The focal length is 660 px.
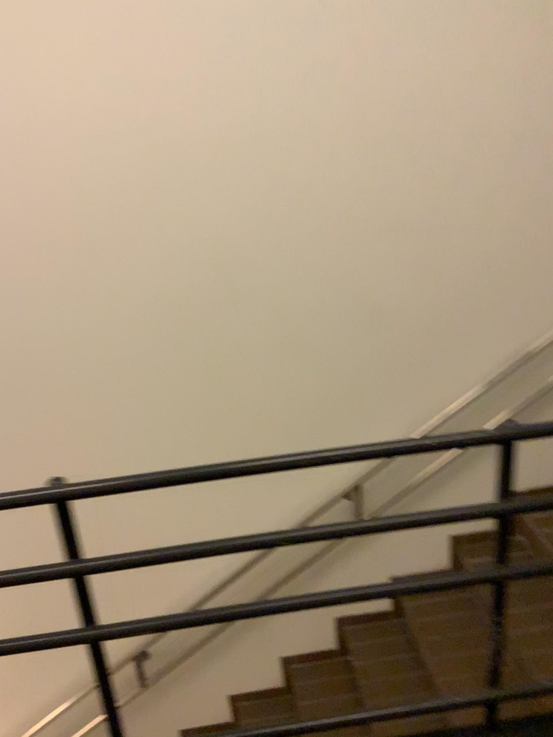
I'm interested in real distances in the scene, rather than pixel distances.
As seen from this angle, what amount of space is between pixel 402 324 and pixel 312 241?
0.50 m

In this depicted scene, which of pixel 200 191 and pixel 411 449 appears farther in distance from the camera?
pixel 200 191

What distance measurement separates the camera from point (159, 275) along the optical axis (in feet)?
7.83

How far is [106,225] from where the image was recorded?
2.29 metres

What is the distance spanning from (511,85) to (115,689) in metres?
3.07

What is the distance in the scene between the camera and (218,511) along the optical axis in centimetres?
277

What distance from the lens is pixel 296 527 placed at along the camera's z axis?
2124mm

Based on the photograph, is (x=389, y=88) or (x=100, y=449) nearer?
(x=389, y=88)

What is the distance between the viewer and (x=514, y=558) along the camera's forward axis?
239 centimetres

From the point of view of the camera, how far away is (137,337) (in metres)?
2.47

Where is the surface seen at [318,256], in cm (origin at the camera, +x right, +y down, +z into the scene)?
(15, -41, 243)

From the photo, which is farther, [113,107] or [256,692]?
[256,692]

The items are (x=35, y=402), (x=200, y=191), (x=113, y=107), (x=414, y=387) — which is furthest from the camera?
(x=414, y=387)

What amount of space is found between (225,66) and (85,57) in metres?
0.44

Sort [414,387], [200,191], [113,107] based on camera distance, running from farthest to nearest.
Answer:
1. [414,387]
2. [200,191]
3. [113,107]

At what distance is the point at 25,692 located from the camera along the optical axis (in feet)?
10.0

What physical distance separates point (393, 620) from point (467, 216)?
1779 mm

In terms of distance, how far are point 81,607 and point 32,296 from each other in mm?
1289

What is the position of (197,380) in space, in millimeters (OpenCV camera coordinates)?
(-310, 49, 2566)

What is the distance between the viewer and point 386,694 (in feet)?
9.00

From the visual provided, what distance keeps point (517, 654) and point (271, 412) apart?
1290 mm

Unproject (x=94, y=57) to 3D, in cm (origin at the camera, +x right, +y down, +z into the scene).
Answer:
(-58, -99, 208)

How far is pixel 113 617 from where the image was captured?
9.77 feet
